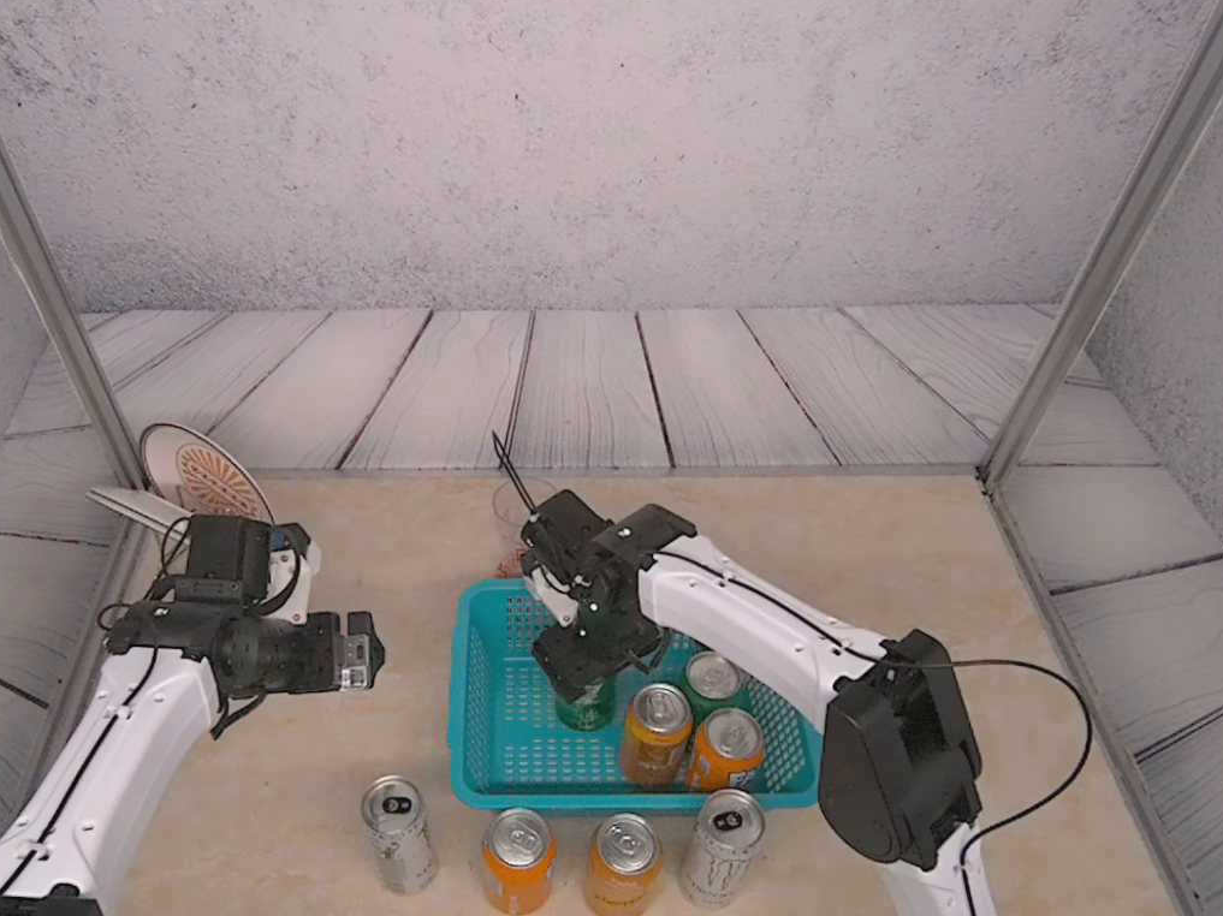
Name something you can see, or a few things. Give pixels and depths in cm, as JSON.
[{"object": "silver drink can", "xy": [393, 807], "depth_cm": 77.8}, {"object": "white monster energy can", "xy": [724, 843], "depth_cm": 76.2}, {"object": "white flat plate", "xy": [138, 510], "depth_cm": 92.0}, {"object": "patterned upright plate", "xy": [182, 467], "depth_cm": 105.9}]
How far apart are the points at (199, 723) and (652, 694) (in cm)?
45.3
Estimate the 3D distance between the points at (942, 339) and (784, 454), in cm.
24.5
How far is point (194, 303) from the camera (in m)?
1.070
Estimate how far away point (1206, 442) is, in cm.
89.6
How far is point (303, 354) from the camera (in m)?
1.123
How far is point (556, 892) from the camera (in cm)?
87.2
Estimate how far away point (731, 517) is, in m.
1.189
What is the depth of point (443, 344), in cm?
110.9
